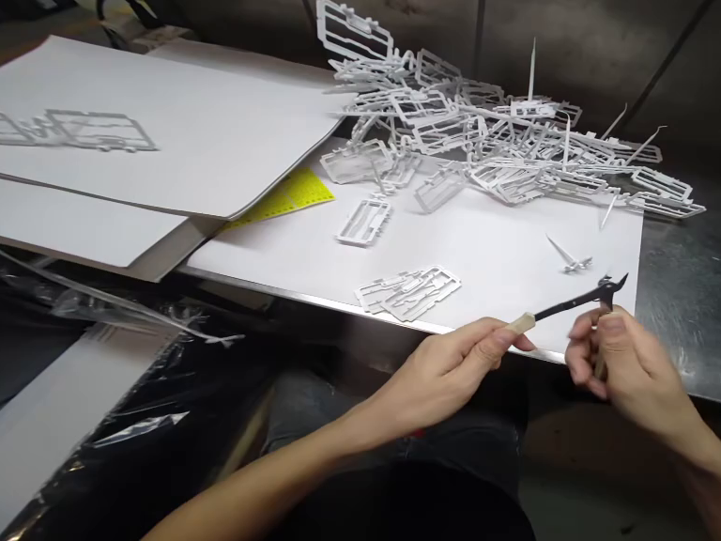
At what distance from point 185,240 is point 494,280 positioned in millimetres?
343

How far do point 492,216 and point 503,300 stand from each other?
154 millimetres

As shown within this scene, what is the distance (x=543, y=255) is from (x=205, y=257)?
38.6cm

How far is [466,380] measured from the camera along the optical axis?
0.177 metres

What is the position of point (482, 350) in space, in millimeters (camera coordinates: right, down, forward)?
(82, 73, 188)

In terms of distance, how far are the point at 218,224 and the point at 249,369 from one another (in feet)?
0.954

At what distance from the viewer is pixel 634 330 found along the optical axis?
155 mm

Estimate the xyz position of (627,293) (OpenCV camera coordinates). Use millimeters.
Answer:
(299, 30, 264)

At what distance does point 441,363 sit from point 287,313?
1.106 meters

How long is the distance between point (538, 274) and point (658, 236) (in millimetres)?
194

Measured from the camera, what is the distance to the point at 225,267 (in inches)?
15.67

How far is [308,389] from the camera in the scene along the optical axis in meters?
0.565

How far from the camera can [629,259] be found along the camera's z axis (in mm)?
283

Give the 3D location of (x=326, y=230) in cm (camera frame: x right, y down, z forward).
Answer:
(-3.4, -6.2, 40.1)

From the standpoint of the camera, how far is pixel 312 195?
1.444 feet

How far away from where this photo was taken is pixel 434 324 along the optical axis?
0.974 ft

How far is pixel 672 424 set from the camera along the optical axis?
0.124m

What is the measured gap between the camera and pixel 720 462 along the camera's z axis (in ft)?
0.370
